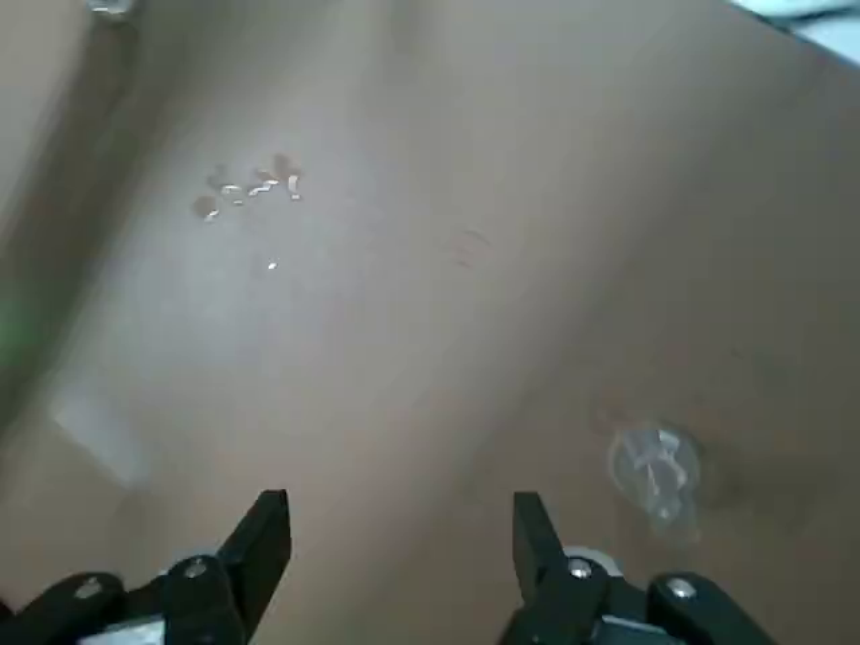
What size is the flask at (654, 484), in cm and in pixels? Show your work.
Physical size ≈ 11.2 cm
Edges: (654, 422), (654, 530)
Apparent size = 530 − 422 = 108 px
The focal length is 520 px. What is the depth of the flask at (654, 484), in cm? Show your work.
Depth = focal length × physical size ÷ apparent size = 520 × 11.2 ÷ 108 = 53.9 cm
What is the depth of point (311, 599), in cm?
64.6
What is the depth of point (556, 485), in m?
0.555
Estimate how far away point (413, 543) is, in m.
0.604
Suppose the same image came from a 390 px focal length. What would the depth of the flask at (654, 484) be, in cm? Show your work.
Depth = focal length × physical size ÷ apparent size = 390 × 11.2 ÷ 108 = 40.4 cm
